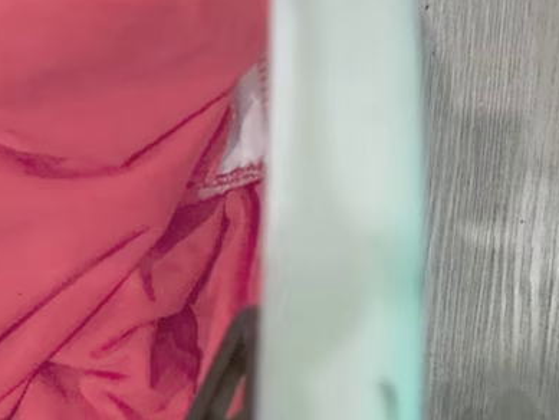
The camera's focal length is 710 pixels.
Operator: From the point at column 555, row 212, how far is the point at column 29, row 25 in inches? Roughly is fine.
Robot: Approx. 11 inches
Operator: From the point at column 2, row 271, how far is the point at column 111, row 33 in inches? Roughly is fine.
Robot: Approx. 2 inches
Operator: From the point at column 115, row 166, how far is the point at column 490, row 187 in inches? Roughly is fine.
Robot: Approx. 10 inches
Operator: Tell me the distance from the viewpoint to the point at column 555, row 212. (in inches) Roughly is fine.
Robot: Approx. 14 inches
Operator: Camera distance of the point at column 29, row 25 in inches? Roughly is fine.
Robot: Approx. 5 inches
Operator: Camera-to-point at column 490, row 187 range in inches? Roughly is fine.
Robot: Approx. 14 inches
